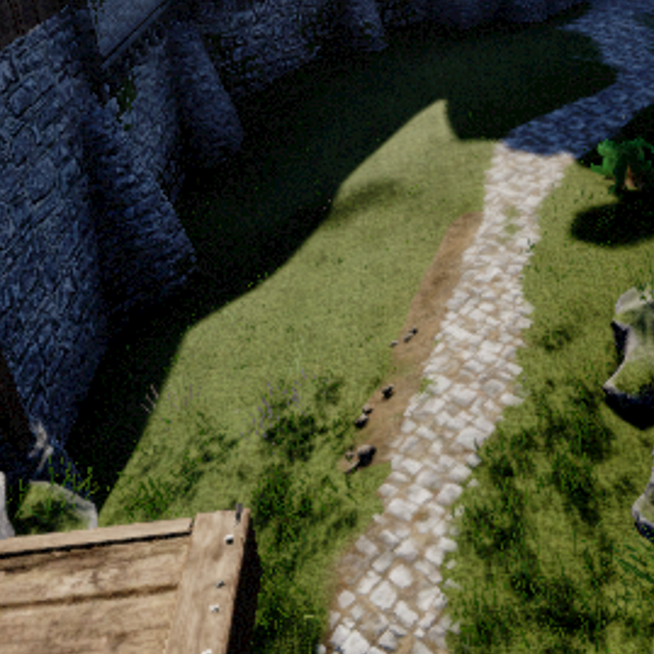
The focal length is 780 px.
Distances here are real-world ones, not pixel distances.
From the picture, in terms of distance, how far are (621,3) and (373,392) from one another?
29.5 metres

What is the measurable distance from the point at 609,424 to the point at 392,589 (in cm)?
437

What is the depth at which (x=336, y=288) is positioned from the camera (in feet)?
64.7

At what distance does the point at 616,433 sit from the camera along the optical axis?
12.6 m

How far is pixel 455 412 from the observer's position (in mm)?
13625

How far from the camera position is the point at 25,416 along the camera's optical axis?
14217mm

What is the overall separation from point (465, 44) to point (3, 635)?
30.8 meters

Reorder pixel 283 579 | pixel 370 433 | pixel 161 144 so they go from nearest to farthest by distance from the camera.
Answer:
pixel 283 579 → pixel 370 433 → pixel 161 144

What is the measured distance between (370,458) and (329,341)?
471 cm

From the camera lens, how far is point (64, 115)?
60.8 ft

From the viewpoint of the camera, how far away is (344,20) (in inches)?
1228

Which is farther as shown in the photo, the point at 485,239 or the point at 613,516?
the point at 485,239

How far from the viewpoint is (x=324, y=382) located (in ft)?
52.3

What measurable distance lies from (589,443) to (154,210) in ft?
42.6

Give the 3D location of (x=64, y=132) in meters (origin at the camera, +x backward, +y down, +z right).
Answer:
(-18.54, -4.53, -5.86)

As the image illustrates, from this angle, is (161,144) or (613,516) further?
(161,144)

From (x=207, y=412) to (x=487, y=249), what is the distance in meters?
6.86

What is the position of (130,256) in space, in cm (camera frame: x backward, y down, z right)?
(-2112, -196, -486)

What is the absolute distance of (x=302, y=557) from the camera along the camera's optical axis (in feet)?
40.7

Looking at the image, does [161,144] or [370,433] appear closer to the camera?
[370,433]

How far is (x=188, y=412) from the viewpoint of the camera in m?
17.1

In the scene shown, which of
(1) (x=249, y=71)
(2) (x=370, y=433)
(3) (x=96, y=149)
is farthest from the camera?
(1) (x=249, y=71)

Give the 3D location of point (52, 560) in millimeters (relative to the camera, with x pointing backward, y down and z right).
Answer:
(-5075, 1216, -1457)
